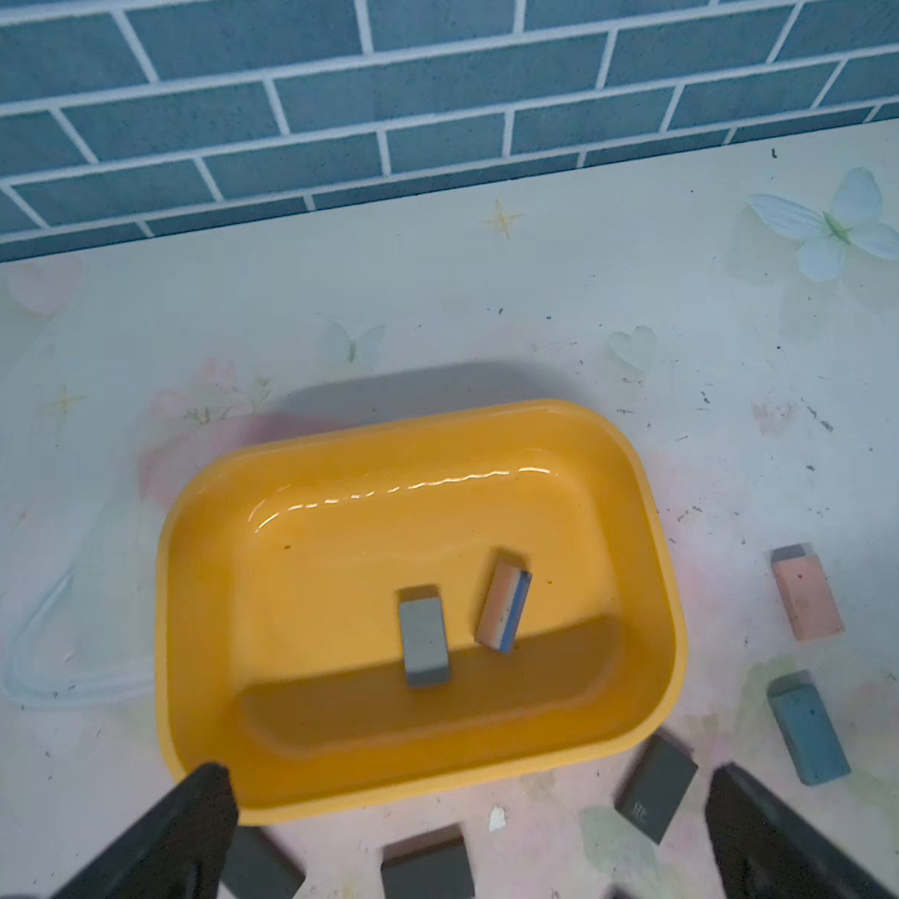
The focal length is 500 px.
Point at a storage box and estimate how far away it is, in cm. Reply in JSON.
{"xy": [331, 545], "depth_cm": 30.0}
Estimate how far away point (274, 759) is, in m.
0.265
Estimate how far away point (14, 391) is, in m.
0.334
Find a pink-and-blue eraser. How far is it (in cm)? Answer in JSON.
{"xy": [504, 602], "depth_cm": 27.9}
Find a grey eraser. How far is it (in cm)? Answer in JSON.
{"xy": [423, 634], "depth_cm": 27.7}
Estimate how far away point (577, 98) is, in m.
0.356
